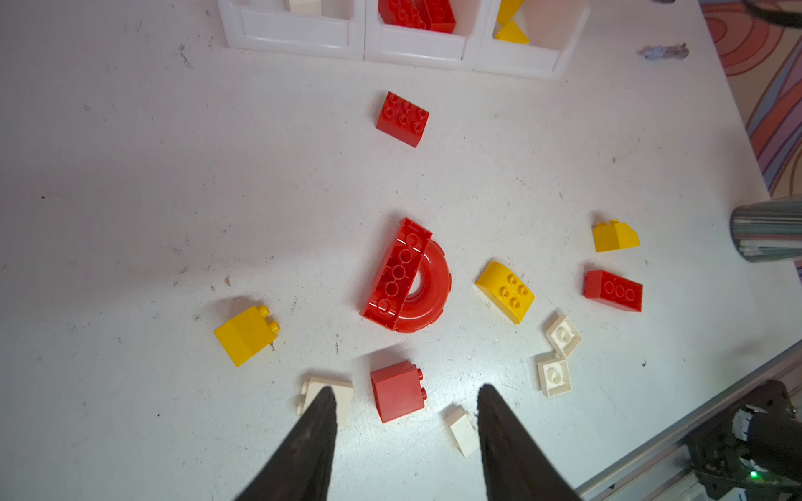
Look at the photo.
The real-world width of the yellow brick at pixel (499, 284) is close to 1.4 inches.
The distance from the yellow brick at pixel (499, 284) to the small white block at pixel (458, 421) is 5.1 inches.
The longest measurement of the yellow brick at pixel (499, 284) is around 2.4 inches.
